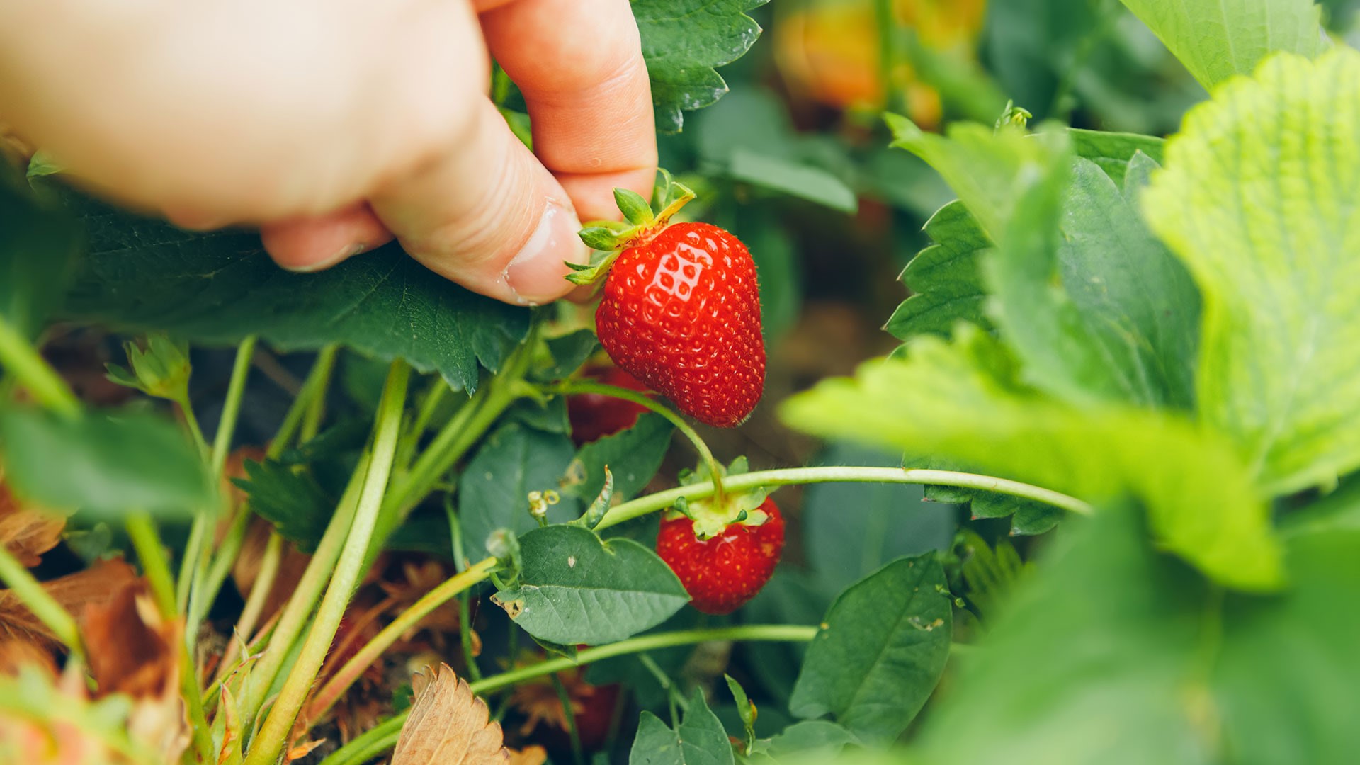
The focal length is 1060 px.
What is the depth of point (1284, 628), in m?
0.126
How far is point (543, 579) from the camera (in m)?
0.185
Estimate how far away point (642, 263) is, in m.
0.191
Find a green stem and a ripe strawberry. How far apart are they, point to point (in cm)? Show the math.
Green stem: pixel (841, 475), depth ≈ 18.2 cm
Ripe strawberry: pixel (680, 308), depth ≈ 18.8 cm
Difference in the image plane ≈ 4.0 cm
Depth difference = 18.8 − 18.2 = 0.6 cm
Total distance = √(difference in the image plane² + depth difference²) = √(4.0² + 0.6²) = 4.0 cm
